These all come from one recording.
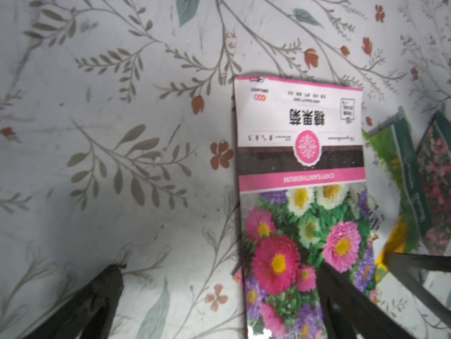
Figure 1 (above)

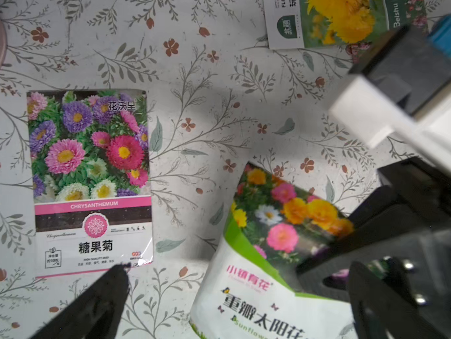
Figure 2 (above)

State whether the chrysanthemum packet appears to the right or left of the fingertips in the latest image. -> Left.
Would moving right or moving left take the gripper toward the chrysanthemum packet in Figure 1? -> Right.
